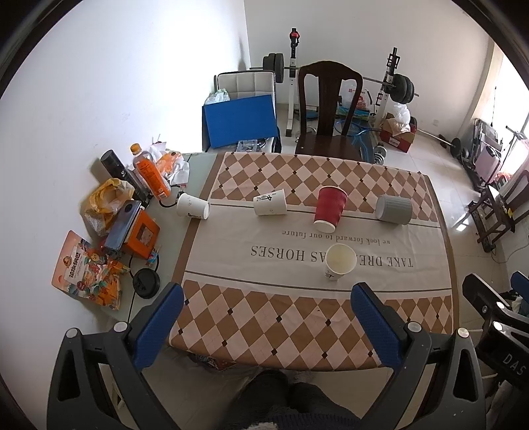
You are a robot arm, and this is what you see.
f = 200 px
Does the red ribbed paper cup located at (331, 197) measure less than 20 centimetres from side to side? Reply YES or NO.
YES
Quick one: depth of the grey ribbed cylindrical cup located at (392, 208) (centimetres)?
51.4 centimetres
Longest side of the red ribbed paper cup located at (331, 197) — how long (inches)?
5.2 inches
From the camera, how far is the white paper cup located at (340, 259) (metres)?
0.458 metres
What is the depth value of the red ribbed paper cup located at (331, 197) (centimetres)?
53.7 centimetres
